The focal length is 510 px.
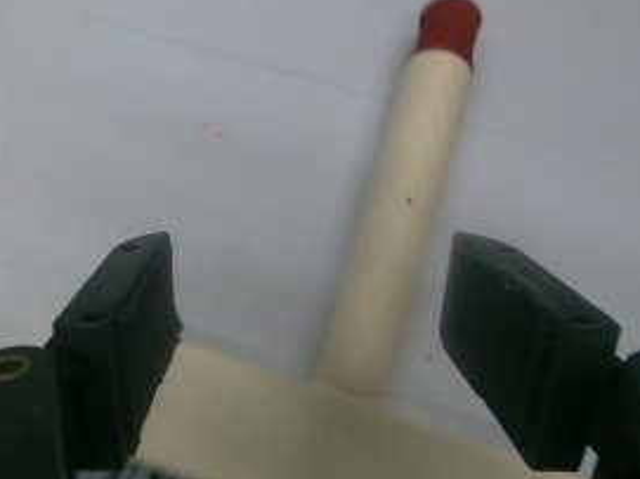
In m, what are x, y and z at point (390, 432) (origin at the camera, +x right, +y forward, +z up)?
(0.019, 0.140, -0.053)

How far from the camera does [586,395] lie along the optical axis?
0.08 metres

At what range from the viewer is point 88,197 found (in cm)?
16.1

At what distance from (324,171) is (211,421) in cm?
8.8

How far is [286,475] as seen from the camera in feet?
0.43

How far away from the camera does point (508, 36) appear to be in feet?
0.67

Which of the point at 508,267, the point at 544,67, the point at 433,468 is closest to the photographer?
the point at 508,267

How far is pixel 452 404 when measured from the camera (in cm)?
15.1

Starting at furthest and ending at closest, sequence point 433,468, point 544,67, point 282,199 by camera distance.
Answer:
1. point 544,67
2. point 282,199
3. point 433,468

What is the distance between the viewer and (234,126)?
177mm

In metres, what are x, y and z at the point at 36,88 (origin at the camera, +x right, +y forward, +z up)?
(-0.100, 0.173, 0.054)

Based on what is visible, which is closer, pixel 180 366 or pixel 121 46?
pixel 180 366

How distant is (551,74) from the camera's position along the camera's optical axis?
200mm

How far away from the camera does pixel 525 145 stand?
0.19 meters

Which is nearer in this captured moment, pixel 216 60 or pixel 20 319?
pixel 20 319

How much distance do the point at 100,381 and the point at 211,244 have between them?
9.3 cm

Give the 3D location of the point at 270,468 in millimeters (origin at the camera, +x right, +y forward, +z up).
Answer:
(-13, 132, -60)

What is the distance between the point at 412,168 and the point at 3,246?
0.13m

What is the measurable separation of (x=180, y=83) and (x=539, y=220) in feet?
0.43

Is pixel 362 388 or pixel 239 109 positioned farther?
pixel 239 109

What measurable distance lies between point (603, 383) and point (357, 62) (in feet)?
0.48

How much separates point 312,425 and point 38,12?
17.8 centimetres

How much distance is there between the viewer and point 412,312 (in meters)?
0.16
